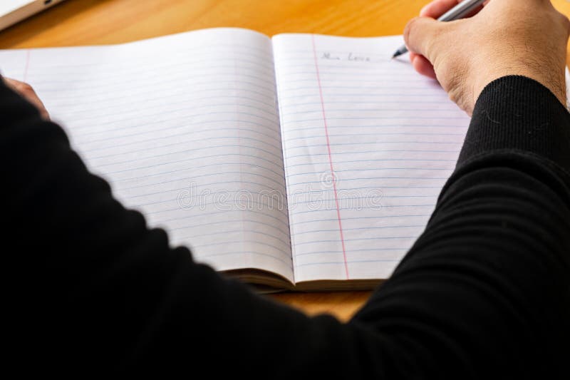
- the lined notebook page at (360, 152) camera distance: 22.0 in
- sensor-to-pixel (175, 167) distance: 21.5 in
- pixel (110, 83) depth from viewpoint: 24.0 in
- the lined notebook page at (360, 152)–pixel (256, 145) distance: 2.6 in
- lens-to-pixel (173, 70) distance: 24.2 in
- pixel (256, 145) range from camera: 22.0 in
